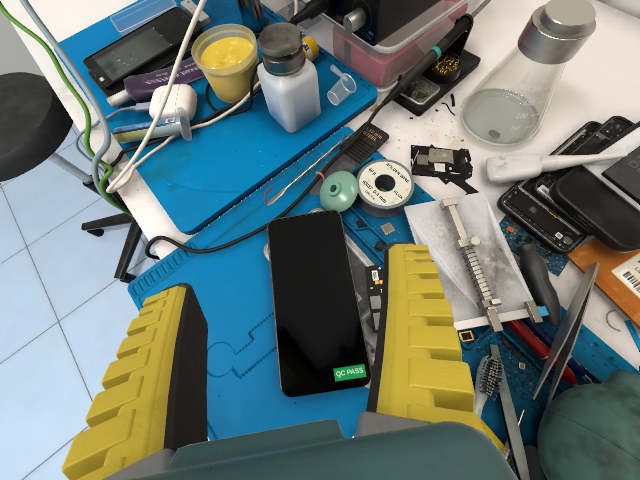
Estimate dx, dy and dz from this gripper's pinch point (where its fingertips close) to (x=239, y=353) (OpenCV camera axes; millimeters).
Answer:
(-59, 77, 112)

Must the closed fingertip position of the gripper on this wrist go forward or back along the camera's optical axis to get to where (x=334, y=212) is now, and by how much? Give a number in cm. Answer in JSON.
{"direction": "forward", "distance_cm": 14.1}

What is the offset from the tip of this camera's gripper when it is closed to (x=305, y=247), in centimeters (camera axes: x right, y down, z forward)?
(-0.1, -1.7, 12.9)

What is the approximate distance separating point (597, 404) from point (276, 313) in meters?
0.23

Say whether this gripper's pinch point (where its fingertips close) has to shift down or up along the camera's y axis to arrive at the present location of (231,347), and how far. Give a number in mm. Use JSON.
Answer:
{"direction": "down", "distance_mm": 73}

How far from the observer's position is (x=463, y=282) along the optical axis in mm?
243

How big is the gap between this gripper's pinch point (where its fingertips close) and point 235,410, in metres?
0.16

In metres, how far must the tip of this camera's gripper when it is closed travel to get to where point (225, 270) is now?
0.16

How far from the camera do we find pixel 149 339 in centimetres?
9.4

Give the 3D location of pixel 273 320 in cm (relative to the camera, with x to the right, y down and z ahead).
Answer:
(-4.3, 7.5, 25.8)

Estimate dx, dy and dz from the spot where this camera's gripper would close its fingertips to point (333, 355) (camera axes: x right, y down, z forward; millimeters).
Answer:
(24, 71, 92)

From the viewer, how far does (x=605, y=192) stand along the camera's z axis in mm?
253

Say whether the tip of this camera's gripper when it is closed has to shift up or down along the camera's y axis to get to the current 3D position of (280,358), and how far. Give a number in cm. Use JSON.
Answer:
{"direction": "down", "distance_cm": 7.4}

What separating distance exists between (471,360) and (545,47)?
0.26 metres

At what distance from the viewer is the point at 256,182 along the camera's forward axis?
304mm

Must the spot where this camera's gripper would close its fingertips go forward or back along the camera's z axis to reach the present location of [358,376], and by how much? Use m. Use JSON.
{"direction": "forward", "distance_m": 0.084}

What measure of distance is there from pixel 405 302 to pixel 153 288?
27.1 cm

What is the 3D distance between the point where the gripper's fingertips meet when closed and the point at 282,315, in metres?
0.12

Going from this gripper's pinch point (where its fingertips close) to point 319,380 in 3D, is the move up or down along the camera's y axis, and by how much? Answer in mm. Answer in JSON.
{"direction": "down", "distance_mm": 88}

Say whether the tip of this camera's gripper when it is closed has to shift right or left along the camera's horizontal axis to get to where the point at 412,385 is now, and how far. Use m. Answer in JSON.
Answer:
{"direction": "right", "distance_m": 0.034}
